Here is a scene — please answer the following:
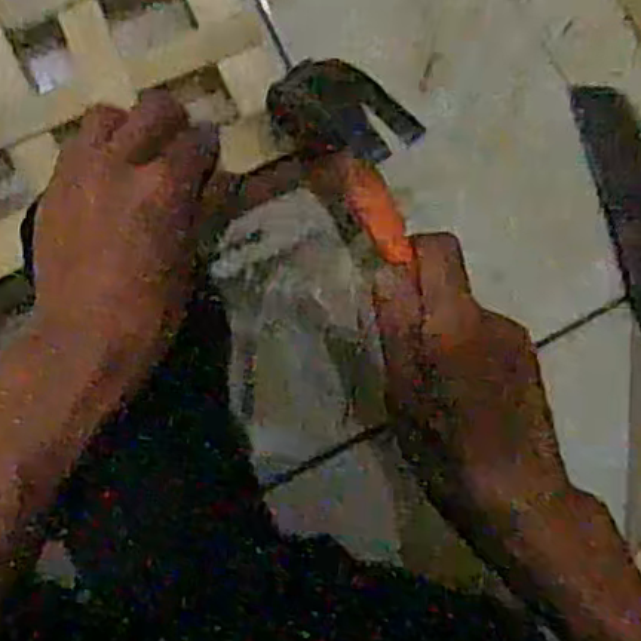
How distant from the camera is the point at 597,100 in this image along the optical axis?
1.755 feet

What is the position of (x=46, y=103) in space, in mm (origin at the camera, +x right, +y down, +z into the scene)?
(-133, -106, 427)

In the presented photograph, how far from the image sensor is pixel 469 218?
1.739 feet

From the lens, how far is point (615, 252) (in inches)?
21.33

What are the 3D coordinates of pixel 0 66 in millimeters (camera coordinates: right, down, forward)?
(-155, -124, 423)

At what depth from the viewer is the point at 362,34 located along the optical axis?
1.653 feet

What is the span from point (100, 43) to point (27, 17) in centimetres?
3.7

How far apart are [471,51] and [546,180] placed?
86 mm

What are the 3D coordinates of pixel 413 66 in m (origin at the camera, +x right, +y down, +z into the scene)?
(0.052, -0.145, 0.514)

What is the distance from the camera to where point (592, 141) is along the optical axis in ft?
1.763

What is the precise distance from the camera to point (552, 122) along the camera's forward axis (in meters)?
0.533

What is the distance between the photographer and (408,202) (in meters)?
0.526

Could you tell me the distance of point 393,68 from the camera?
0.512 m

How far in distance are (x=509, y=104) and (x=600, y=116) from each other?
2.10 inches

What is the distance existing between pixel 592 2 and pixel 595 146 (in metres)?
0.082

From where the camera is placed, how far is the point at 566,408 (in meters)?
0.556
